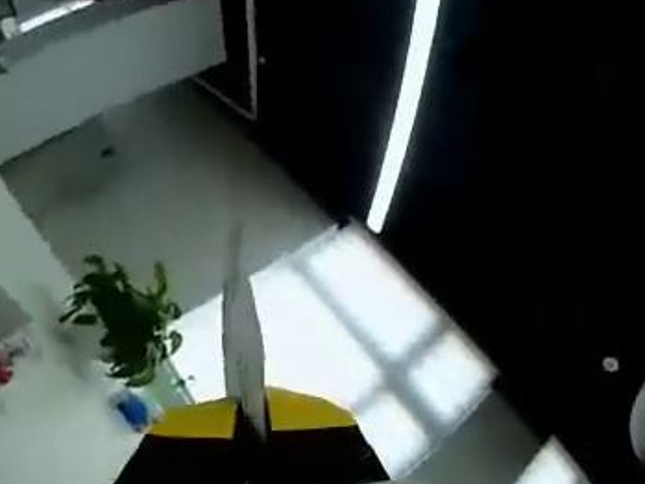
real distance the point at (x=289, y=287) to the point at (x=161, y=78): 6.7 feet
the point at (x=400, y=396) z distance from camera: 8.0 feet
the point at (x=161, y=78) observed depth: 9.5 feet
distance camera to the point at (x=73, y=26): 7.2 feet
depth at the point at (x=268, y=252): 9.6 feet
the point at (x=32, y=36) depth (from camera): 6.9 feet
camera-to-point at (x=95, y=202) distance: 9.3 feet
